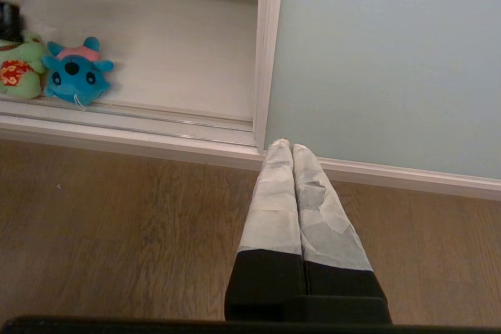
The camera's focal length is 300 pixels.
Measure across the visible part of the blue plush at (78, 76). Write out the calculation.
Real size ≈ 14.9 cm
Edges: (76, 47), (80, 106)
Size in pixels = √((80 − 76)² + (106 − 47)²) = 59 px
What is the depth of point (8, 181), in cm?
73.5
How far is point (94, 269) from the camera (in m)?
0.662
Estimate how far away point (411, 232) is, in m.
0.799
